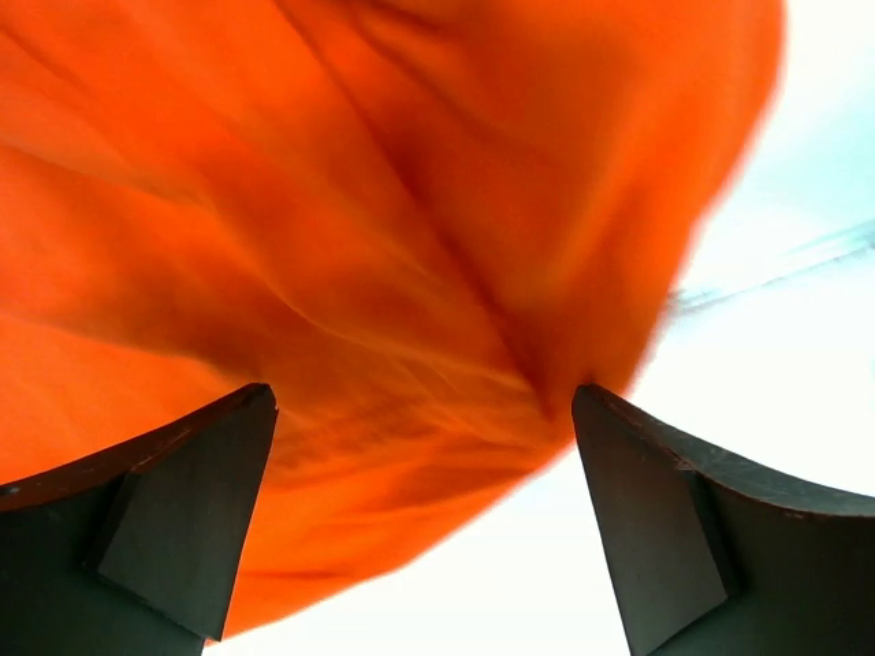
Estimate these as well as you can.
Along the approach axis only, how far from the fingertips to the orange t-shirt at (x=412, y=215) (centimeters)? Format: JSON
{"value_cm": 1.6}
